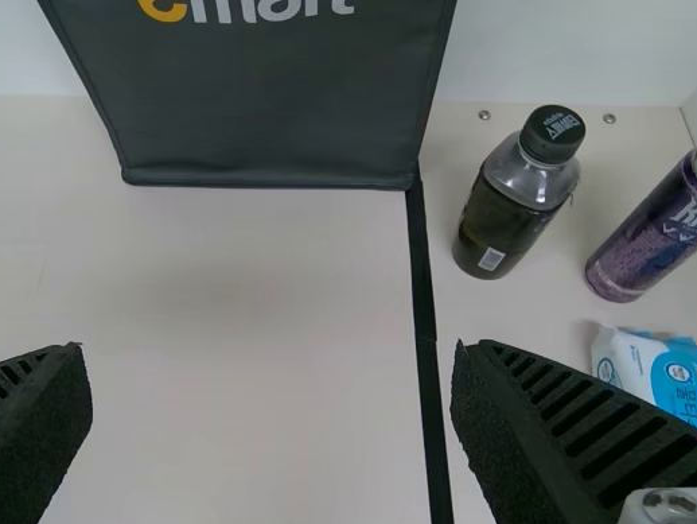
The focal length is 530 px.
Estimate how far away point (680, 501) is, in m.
0.062
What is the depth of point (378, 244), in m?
0.523
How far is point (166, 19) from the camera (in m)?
0.390
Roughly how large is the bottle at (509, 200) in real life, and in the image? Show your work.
Real size ≈ 16.6 cm
Edge pixels: (460, 266), (576, 113)
Size in pixels = sqrt((576 - 460)^2 + (266 - 113)^2) = 192 px
